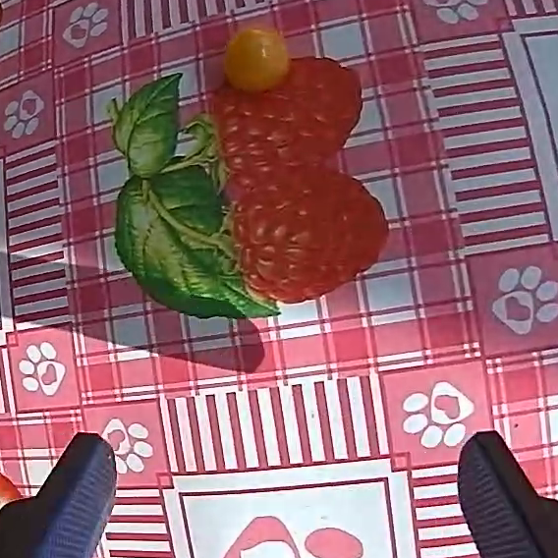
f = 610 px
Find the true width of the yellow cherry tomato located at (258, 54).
1.9 cm
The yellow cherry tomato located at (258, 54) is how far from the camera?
16.9 cm
